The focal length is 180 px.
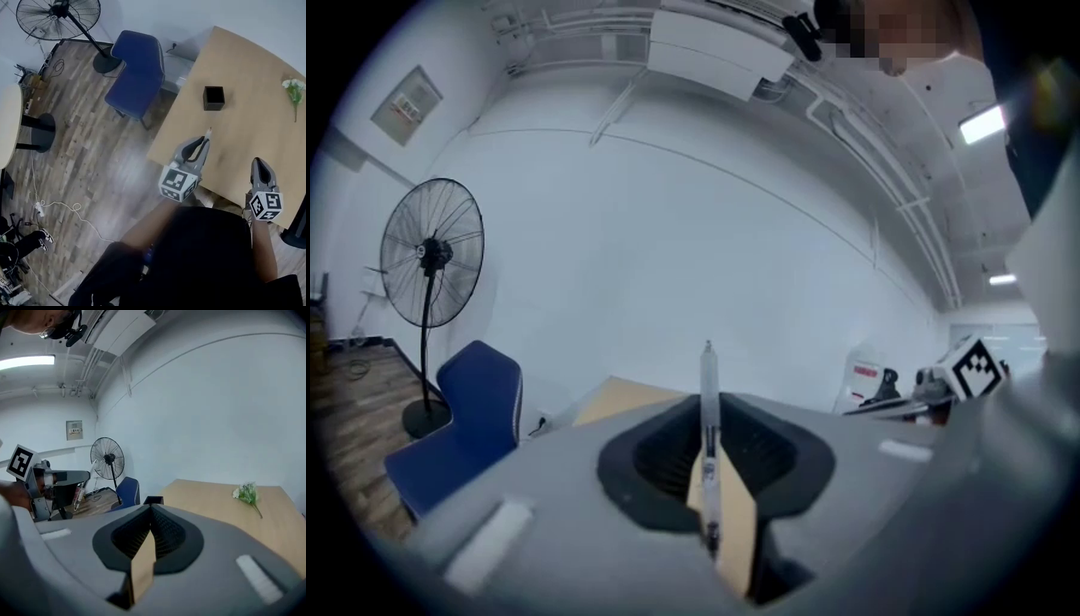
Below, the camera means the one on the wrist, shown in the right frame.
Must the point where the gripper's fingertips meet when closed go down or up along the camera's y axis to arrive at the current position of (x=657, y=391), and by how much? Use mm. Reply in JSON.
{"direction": "down", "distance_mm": 373}

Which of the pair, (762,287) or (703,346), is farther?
(762,287)

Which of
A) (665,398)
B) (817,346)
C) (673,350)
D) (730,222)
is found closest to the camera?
(665,398)

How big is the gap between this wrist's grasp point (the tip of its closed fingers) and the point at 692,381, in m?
0.91

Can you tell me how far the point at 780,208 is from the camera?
3.762 ft

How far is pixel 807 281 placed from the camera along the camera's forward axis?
3.810 feet

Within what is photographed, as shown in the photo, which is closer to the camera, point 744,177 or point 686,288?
point 686,288

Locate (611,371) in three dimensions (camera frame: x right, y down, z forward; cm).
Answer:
(-46.5, 33.6, 84.1)

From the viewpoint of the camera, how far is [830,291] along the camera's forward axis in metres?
1.22

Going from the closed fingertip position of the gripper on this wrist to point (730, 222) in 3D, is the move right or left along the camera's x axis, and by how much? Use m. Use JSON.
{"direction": "right", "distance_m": 0.164}

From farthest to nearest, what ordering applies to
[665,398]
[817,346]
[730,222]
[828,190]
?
1. [828,190]
2. [817,346]
3. [730,222]
4. [665,398]

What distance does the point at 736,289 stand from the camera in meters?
1.03

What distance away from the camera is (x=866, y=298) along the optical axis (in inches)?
53.10

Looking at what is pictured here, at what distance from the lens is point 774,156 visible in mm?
1193

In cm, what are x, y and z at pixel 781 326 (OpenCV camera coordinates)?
(49.7, 13.2, 108.7)

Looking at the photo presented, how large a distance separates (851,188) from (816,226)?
1.03 meters

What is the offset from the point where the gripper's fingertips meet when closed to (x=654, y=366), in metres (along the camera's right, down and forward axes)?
(-0.255, 0.262, 0.787)

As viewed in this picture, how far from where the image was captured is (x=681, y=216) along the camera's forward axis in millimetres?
971

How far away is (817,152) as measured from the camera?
136.7 cm

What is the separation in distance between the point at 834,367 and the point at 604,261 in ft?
5.73

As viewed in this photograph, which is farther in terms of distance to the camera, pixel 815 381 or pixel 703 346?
pixel 815 381

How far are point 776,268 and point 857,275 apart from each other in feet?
3.15

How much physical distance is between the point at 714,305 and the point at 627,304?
0.46 m

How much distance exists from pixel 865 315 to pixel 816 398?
2.945ft

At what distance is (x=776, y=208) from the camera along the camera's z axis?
113.8cm

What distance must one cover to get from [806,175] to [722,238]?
1.13m

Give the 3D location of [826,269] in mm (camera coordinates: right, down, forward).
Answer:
(940, -273, 1216)
